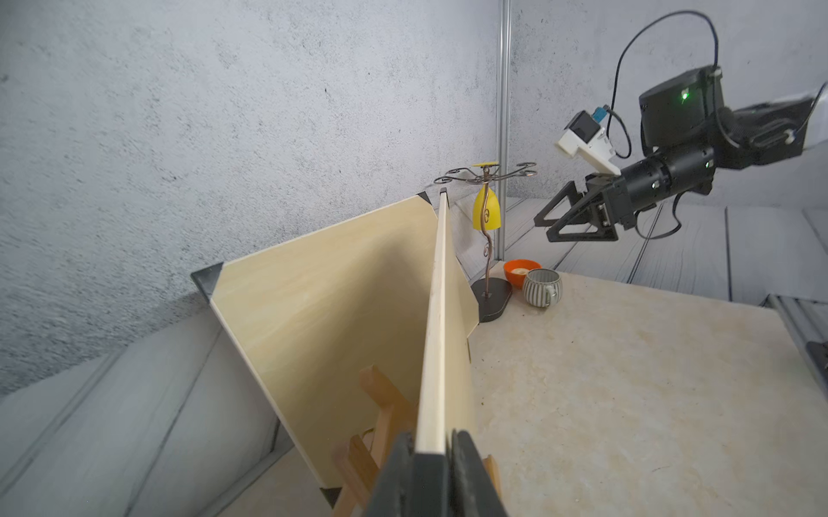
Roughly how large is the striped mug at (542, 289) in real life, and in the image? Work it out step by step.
True span ≈ 9.5 cm
Edges: (542, 268), (542, 307)
Apparent span = 307 − 268 = 39 px
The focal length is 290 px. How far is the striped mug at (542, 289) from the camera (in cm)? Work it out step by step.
Depth = focal length × true span / apparent span = 290 × 9.5 / 39 = 70.6 cm
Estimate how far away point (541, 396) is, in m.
0.484
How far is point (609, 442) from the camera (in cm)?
40.8
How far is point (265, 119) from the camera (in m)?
0.401
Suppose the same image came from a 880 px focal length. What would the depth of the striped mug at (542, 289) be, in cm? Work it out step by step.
Depth = focal length × true span / apparent span = 880 × 9.5 / 39 = 214.4 cm
